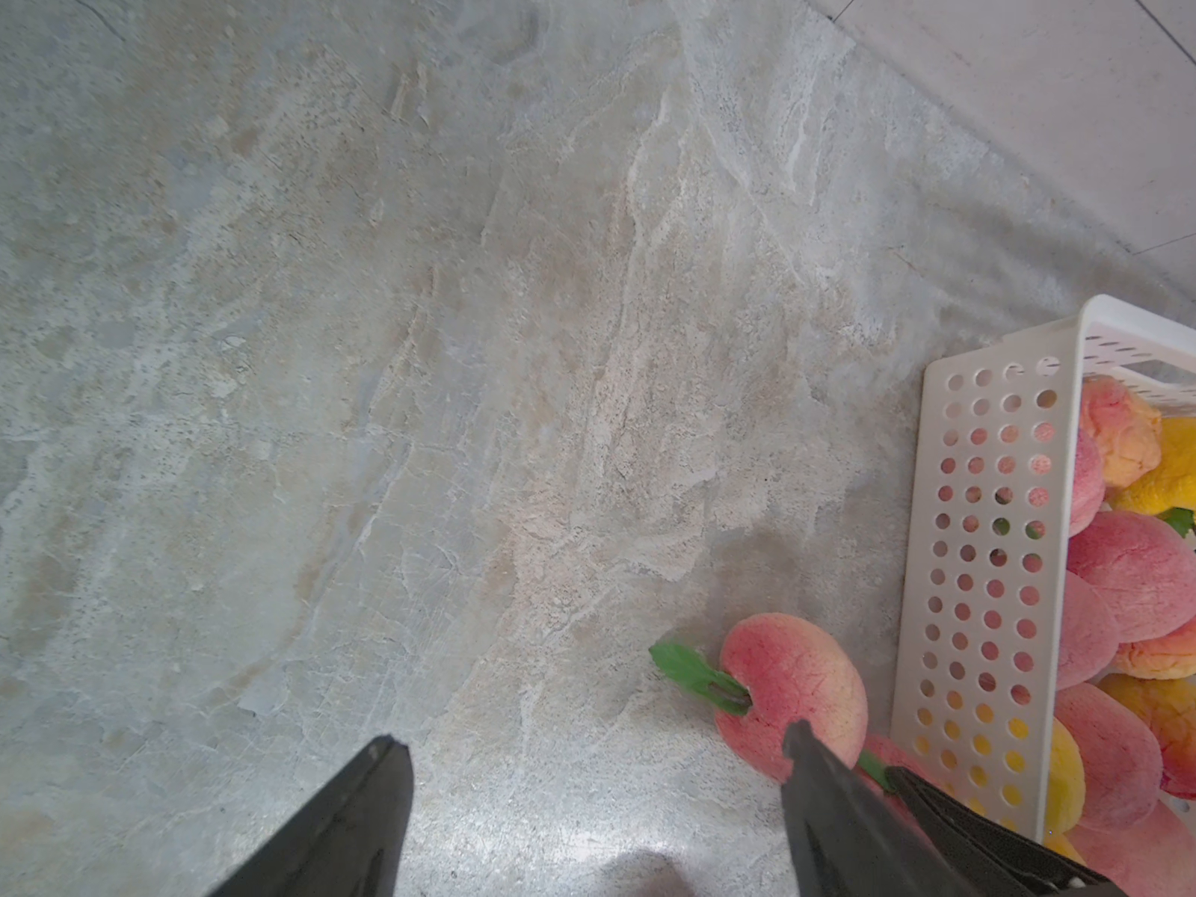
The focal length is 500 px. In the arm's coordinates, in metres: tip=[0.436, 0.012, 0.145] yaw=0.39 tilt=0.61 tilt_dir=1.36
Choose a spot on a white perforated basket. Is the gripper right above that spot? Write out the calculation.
White perforated basket: at (1001, 394)
Where the gripper would land: (492, 597)
Error right in the image ≈ 0.250 m
Error up in the image ≈ 0.087 m
Image right, in the arm's axes = (cos(yaw), sin(yaw)) = (cos(0.39), sin(0.39)) = (0.925, 0.380)
Image up, in the arm's axes = (-sin(yaw), cos(yaw)) = (-0.380, 0.925)
Move = error right · image right + error up · image up = 0.250 · (0.925, 0.380) + 0.087 · (-0.380, 0.925) = (0.198, 0.175) m
Target = tip + move = (0.436, 0.012) + (0.198, 0.175) = (0.634, 0.187) m
Length of the move = √(0.198² + 0.175²) = 0.264 m
Lined up (within 0.02 m)? 0.264 ≥ 0.02, so no
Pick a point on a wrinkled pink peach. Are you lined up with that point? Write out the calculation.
Wrinkled pink peach: at (1120, 418)
Where the gripper would land: (492, 597)
Error right in the image ≈ 0.345 m
Error up in the image ≈ 0.078 m
Image right, in the arm's axes = (cos(yaw), sin(yaw)) = (cos(0.39), sin(0.39)) = (0.925, 0.380)
Image up, in the arm's axes = (-sin(yaw), cos(yaw)) = (-0.380, 0.925)
Move = error right · image right + error up · image up = 0.345 · (0.925, 0.380) + 0.078 · (-0.380, 0.925) = (0.289, 0.203) m
Target = tip + move = (0.436, 0.012) + (0.289, 0.203) = (0.725, 0.215) m
Length of the move = √(0.289² + 0.203²) = 0.353 m
Lined up (within 0.02 m)? 0.353 ≥ 0.02, so no
